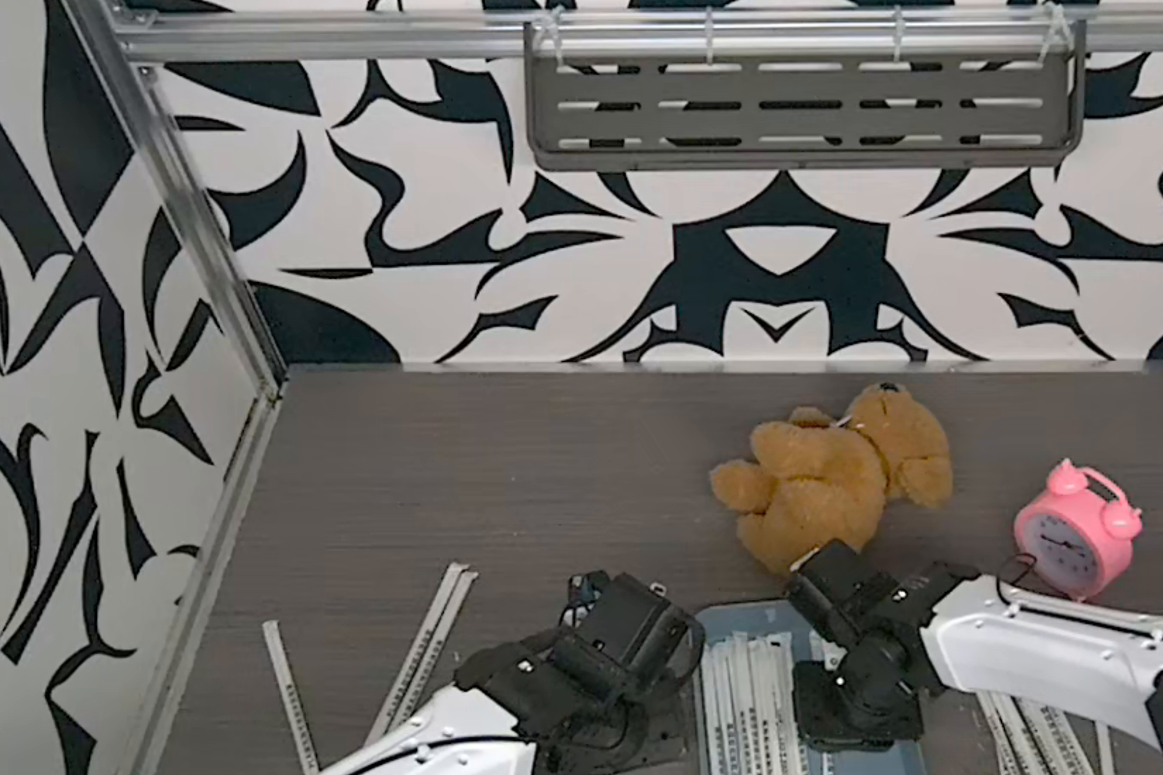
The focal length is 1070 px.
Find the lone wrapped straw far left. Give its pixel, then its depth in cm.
(275, 643), 100.2 cm
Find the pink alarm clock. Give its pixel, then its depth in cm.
(1080, 517), 98.1 cm
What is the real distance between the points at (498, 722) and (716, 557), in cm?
49.5
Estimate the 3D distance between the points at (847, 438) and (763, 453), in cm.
9.6
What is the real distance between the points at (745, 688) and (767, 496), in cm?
18.9
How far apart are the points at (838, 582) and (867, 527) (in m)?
0.264
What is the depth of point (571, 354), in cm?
127.0
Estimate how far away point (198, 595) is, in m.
1.097
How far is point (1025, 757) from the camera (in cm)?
92.6
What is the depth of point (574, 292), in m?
1.197
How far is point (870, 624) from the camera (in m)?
0.710
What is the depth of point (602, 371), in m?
1.267
